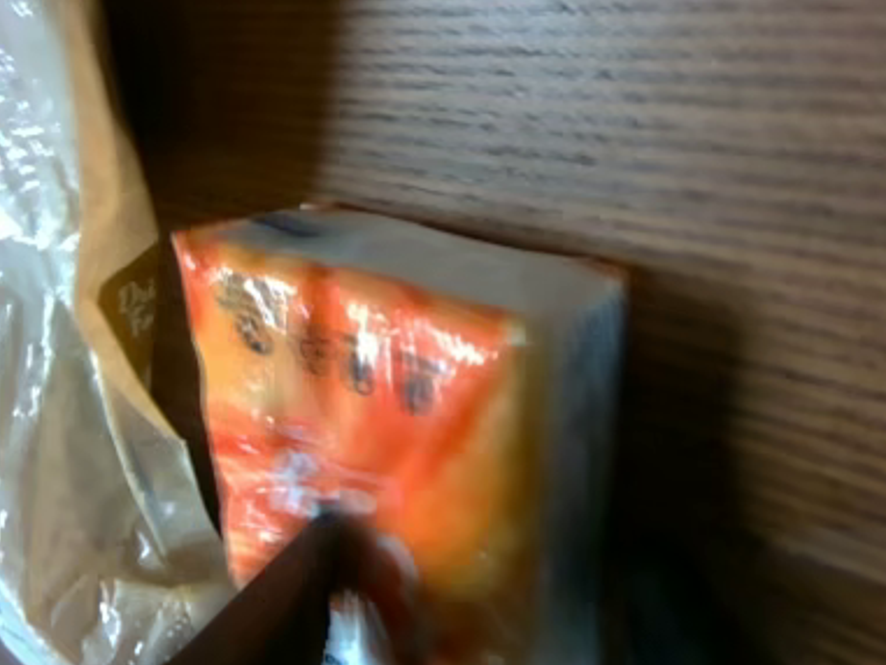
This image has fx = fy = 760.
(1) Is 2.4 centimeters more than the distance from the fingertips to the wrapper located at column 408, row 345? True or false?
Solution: false
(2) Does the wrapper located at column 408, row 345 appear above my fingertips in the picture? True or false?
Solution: true
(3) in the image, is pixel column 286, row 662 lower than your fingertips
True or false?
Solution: true
